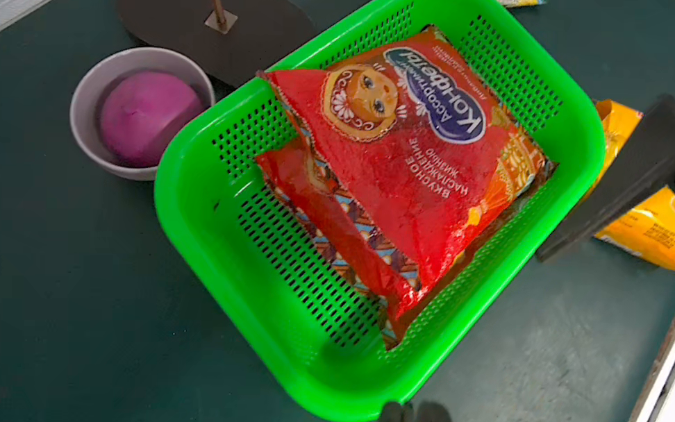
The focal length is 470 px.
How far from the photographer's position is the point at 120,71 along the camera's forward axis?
1.500 feet

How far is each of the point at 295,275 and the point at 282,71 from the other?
18.1 cm

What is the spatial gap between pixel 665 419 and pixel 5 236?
65.0 cm

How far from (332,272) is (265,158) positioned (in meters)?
0.12

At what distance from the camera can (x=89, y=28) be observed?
20.50 inches

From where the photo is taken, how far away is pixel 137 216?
0.48 m

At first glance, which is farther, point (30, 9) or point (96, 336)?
point (30, 9)

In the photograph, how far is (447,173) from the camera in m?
0.40

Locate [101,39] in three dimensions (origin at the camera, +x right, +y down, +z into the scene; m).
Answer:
(-0.238, -0.168, 0.518)

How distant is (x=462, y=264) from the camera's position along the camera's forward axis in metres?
0.44

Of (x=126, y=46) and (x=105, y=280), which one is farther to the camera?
(x=126, y=46)

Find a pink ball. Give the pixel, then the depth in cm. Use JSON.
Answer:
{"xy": [151, 116], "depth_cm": 42.4}

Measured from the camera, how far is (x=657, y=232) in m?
0.43

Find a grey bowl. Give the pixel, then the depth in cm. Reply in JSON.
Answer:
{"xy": [81, 110], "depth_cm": 43.8}

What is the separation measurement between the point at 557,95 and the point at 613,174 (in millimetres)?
319

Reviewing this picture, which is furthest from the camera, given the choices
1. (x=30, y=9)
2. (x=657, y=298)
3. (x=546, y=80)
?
(x=30, y=9)

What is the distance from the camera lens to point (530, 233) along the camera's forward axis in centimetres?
39.0

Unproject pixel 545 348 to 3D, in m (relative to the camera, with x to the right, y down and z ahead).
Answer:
(0.215, 0.133, 0.464)

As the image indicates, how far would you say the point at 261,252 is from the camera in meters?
0.47
